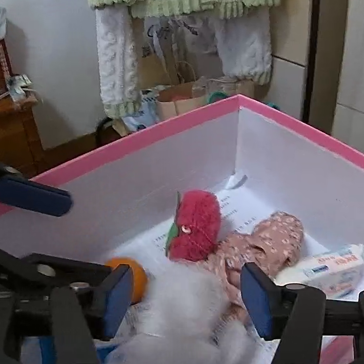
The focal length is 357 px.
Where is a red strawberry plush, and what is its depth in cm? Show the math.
Pixel: (195, 225)
Endpoints: (174, 222), (219, 231)
Size in the image = √((219 − 174)² + (231 − 222)²) = 46 px
Actual size ≈ 3.9 cm
Distance = focal length × actual size / size in the image = 357 × 3.9 / 46 = 30.3 cm
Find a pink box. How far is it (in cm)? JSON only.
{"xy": [335, 146], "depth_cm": 26.1}
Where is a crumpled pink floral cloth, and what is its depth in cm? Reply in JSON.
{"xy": [269, 237], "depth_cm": 26.1}
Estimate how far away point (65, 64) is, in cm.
138.5
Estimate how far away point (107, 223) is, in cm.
30.1
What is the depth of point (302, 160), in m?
0.294
